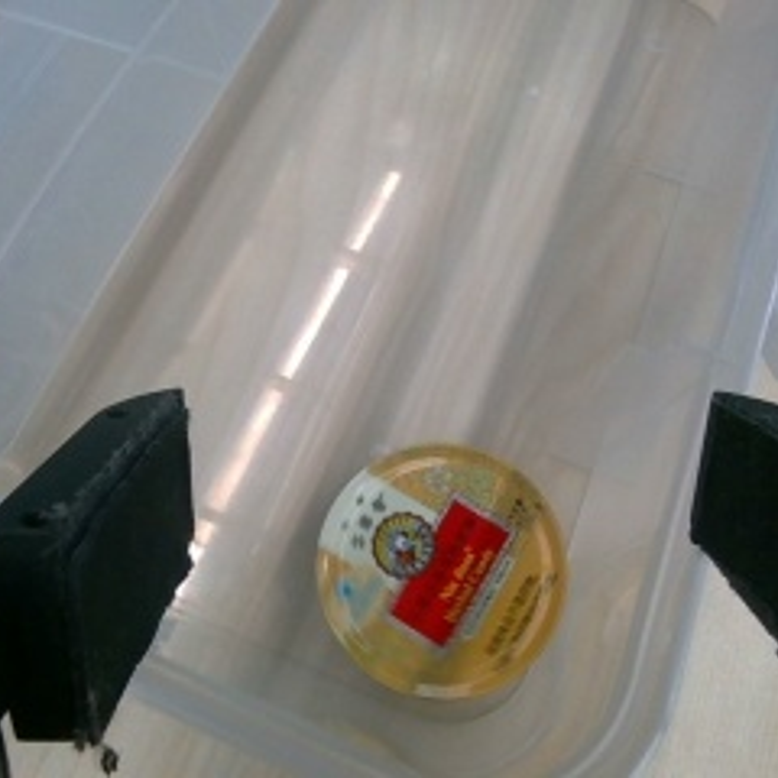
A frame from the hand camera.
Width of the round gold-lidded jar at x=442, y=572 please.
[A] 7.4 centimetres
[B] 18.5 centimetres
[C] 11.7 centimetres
A

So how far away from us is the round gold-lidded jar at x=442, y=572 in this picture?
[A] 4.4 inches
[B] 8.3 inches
B

